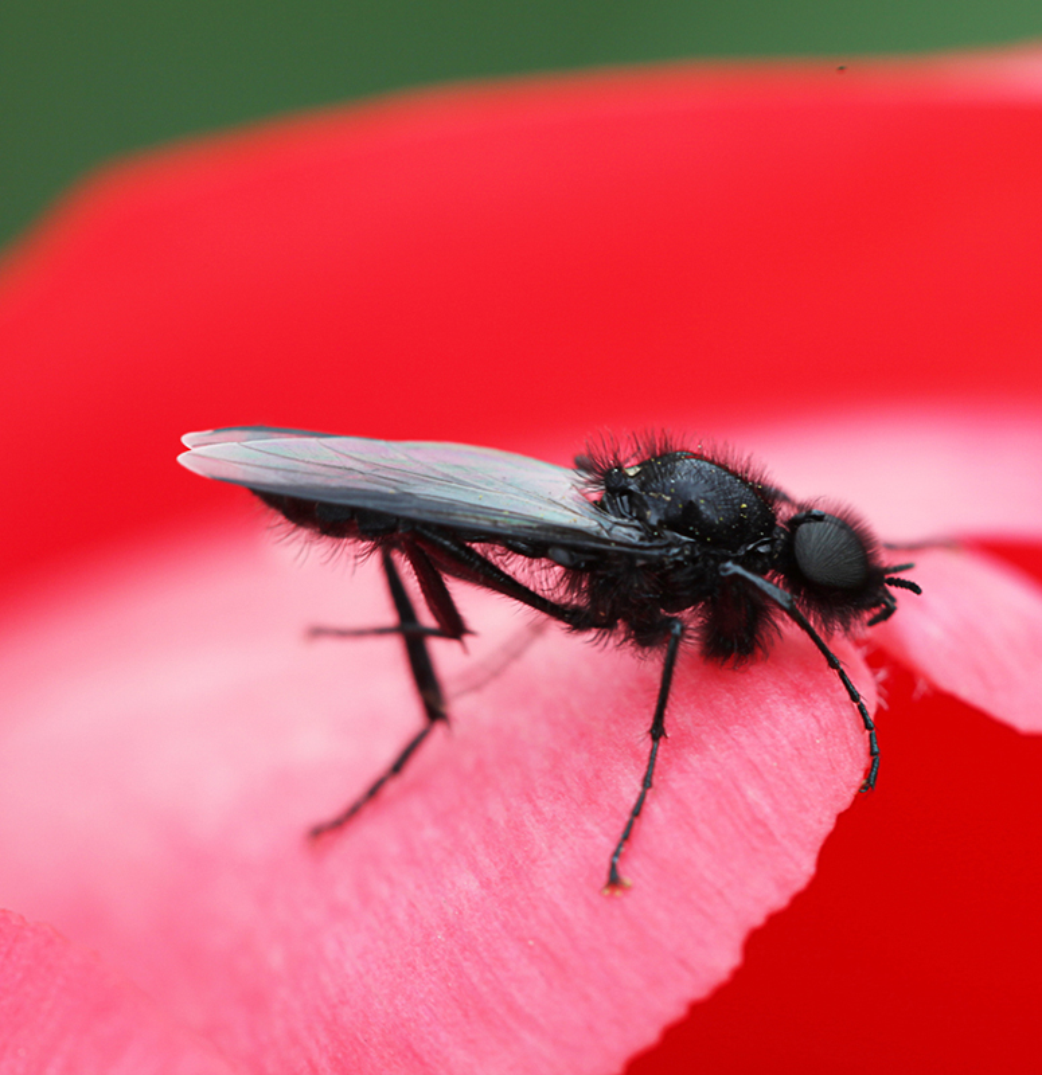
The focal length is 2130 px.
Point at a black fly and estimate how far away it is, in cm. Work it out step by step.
Location: (594, 534)
Opposite edges: (180, 458), (917, 593)
Size in pixels = √((917 − 180)² + (593 − 458)²) = 749 px
True size ≈ 1.2 cm
Distance from the camera = focal length × true size ÷ size in pixels = 2130 × 1.2 ÷ 749 = 3.4 cm
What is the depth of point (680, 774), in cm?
2.7
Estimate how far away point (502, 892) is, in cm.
2.7
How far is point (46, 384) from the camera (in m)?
0.040
